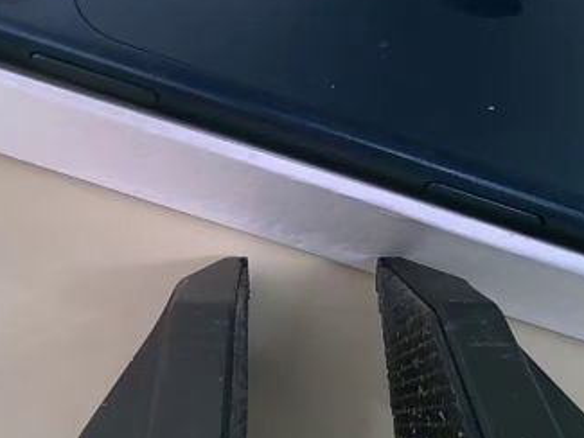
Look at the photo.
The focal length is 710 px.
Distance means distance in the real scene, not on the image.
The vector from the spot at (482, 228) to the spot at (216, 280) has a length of 34 mm.
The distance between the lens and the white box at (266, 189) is 92 mm.
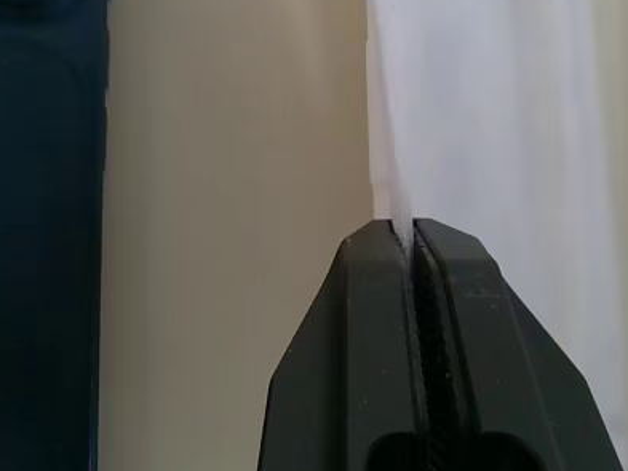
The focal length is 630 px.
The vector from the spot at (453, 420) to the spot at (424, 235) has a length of 29 mm.
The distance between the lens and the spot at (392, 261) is 76 mm.
